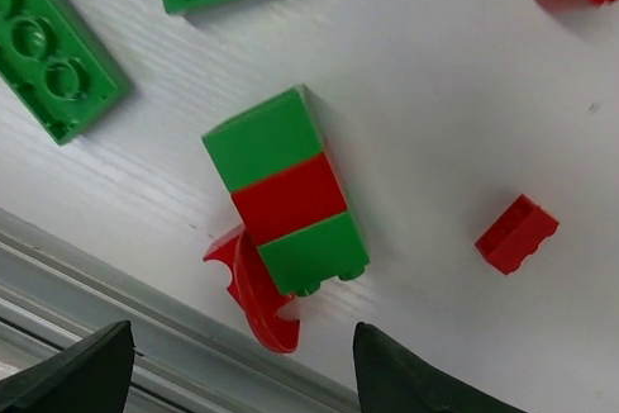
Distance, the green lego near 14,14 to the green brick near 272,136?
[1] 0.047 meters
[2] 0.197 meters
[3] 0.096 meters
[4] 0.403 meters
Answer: 3
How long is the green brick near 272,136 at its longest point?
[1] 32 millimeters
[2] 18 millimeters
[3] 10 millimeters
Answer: 1
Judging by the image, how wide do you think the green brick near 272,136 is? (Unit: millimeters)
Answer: 19 millimeters
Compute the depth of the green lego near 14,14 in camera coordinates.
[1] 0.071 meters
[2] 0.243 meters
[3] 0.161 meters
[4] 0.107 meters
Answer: 3
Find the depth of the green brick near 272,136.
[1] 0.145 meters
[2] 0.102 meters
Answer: 1
